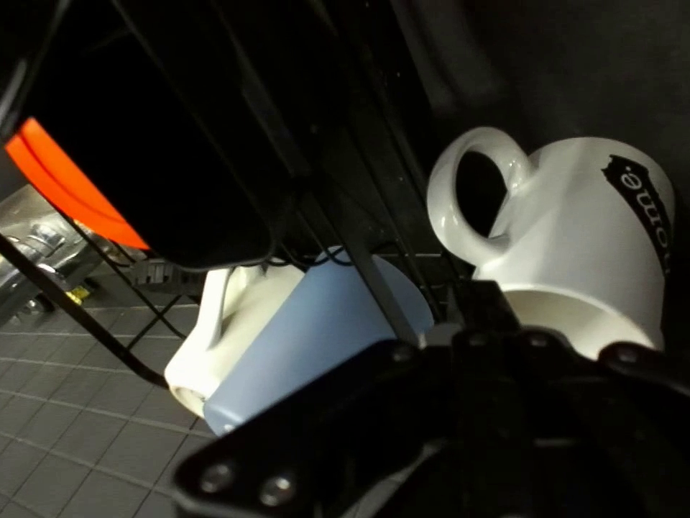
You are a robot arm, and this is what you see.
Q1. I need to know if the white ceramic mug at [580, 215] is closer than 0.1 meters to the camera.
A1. nope

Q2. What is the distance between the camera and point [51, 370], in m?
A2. 0.709 meters

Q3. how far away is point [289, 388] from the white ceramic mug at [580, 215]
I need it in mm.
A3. 164 millimeters

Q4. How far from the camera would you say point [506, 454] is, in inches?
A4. 3.1 inches

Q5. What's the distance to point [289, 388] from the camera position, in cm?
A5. 27.4 centimeters

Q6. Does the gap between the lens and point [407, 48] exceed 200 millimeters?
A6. yep

